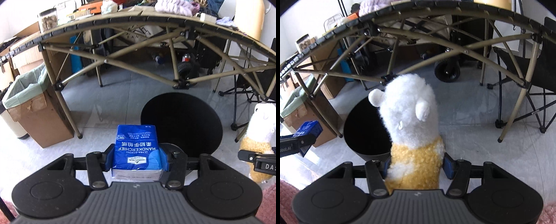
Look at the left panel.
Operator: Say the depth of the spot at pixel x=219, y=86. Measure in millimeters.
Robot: 885
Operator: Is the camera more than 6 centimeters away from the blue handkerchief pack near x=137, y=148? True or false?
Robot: true
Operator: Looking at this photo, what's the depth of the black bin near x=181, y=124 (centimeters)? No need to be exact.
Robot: 45
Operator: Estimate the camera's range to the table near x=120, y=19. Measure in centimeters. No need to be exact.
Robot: 17
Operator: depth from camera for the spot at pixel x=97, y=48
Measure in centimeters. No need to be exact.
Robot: 66
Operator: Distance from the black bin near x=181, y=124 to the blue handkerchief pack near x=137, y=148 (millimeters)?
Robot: 358
